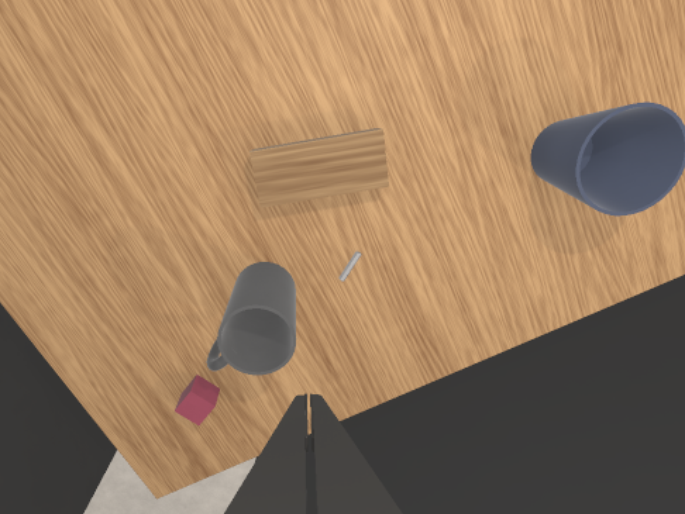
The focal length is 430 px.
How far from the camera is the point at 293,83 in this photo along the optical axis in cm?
39.2

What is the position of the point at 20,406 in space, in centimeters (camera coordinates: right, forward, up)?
(-44.5, 55.2, -20.6)

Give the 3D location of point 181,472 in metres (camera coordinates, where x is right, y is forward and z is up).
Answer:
(-0.201, 0.513, -0.266)

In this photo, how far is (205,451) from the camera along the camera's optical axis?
19.96 inches

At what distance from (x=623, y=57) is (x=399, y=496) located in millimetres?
623

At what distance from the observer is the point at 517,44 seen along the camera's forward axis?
0.41 meters

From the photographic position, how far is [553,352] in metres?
0.80

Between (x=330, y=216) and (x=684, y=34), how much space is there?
1.168 ft

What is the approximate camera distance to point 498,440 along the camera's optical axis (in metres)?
0.69

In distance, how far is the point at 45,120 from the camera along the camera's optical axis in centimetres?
37.5

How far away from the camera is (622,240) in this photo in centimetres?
47.8

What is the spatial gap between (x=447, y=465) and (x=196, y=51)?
2.159 feet

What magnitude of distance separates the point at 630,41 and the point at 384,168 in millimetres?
251

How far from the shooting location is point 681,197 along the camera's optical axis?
471 millimetres
